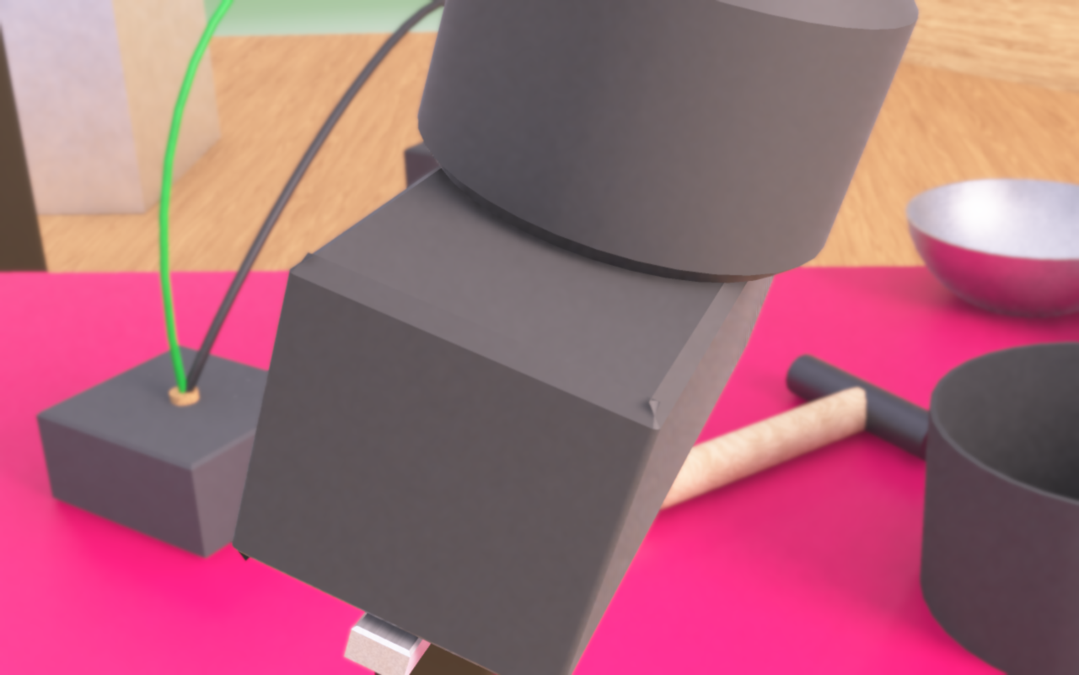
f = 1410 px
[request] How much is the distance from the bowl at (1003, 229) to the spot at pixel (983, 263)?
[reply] Just about 5.8 inches.
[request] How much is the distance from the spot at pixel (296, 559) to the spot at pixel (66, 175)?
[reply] Just about 136.7 inches.
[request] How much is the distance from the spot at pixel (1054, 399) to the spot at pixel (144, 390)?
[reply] Just about 19.2 inches.
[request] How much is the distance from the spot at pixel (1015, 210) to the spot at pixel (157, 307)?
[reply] Just about 25.4 inches.
